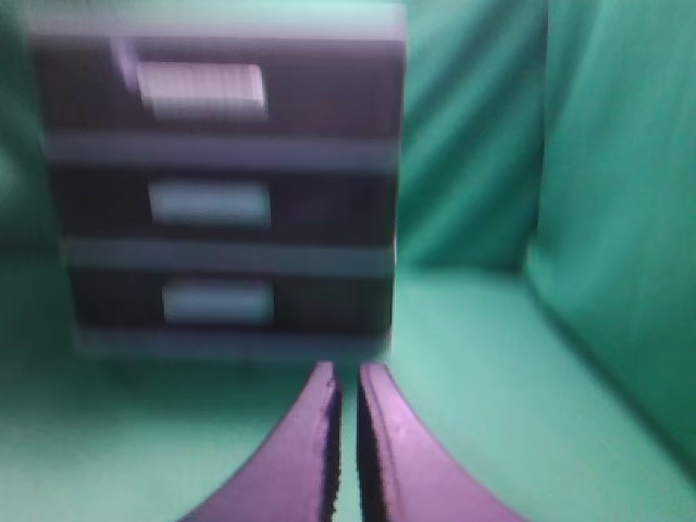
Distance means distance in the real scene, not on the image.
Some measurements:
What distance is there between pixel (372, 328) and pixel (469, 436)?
12.7 cm
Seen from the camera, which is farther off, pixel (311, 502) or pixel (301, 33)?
pixel (301, 33)
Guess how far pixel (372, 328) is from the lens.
51.0 cm
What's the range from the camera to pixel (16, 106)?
65.0 cm
